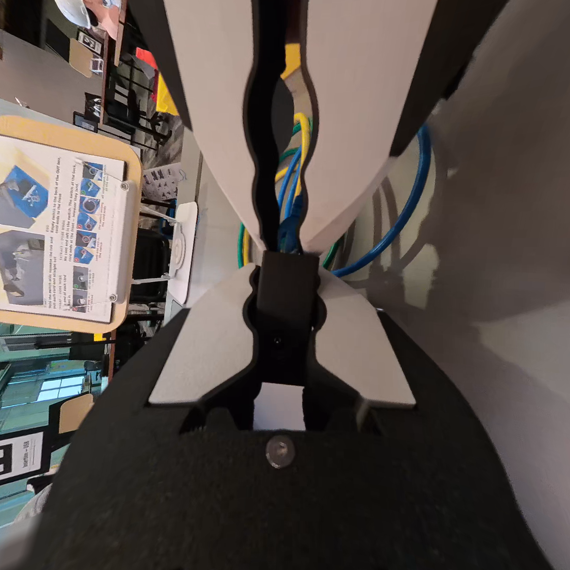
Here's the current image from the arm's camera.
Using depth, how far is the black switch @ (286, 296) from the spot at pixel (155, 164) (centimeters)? Roughly 558.5 cm
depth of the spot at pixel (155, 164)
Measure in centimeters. Roughly 455.3 cm
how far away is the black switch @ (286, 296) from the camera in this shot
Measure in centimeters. Roughly 9.8 cm
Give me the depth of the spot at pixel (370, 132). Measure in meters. Roughly 0.064 m
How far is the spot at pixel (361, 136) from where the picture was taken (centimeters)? Roughly 6.5 cm
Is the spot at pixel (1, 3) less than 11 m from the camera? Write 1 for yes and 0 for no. 1
